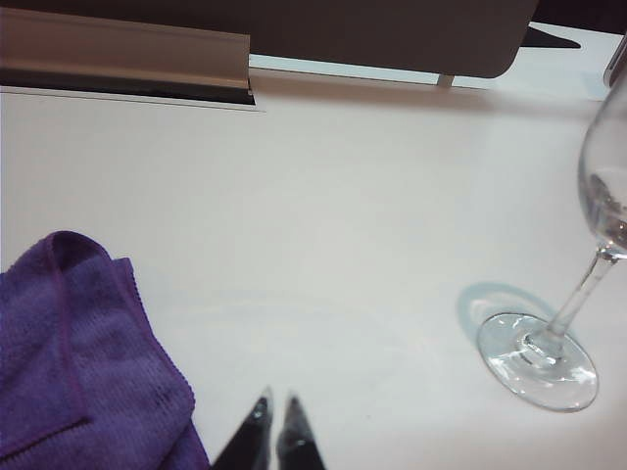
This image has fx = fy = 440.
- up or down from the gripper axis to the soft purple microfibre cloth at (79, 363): down
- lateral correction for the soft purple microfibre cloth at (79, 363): left
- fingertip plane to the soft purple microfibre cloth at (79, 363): 9.7cm
